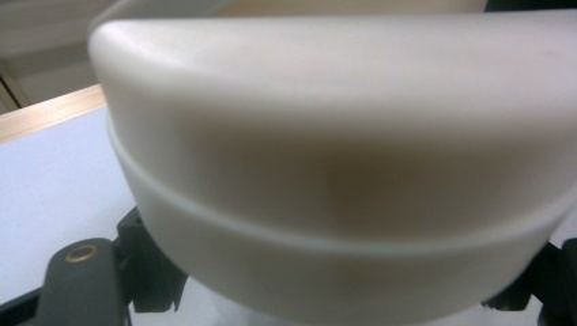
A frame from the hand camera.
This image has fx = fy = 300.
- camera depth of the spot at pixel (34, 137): 21 centimeters
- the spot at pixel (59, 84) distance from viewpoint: 114 centimeters
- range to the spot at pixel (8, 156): 20 centimeters
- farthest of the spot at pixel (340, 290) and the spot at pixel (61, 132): The spot at pixel (61, 132)
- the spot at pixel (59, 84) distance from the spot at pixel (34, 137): 121 centimeters
